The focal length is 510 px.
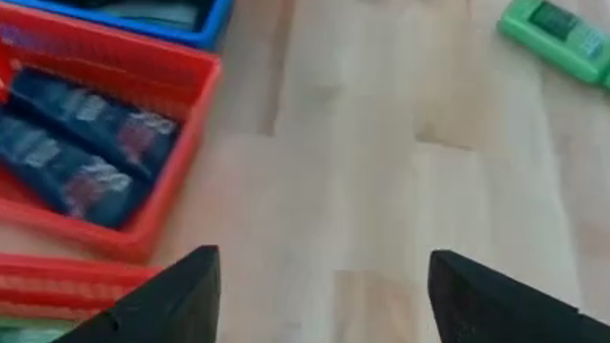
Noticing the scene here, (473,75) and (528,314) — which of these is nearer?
(528,314)

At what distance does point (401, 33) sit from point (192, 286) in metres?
0.378

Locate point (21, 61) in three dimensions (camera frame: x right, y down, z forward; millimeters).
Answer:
(-183, -71, 316)

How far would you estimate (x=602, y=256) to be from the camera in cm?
34.2

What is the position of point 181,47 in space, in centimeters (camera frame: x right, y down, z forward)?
(-7.0, -7.0, 28.3)

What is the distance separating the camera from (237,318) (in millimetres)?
292

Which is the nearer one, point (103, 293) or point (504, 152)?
point (103, 293)

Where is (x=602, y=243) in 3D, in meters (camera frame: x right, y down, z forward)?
(0.200, 0.049, 0.347)

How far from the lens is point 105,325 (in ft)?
0.225

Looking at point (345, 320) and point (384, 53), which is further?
point (384, 53)

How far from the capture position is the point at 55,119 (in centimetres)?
29.4

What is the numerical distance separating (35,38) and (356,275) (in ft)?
0.801

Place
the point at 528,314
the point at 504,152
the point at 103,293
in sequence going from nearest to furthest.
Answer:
1. the point at 528,314
2. the point at 103,293
3. the point at 504,152

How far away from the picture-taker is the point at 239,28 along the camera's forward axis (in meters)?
0.405

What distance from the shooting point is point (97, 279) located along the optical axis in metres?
0.230

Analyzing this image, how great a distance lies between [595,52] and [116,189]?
360 mm

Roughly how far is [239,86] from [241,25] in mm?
62

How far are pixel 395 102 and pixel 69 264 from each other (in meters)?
0.256

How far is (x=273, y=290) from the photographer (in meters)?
0.303

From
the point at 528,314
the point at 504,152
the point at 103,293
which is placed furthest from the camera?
the point at 504,152

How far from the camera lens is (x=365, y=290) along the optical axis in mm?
310

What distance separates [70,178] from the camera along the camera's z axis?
0.279 meters

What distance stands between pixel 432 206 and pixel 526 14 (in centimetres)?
18.5
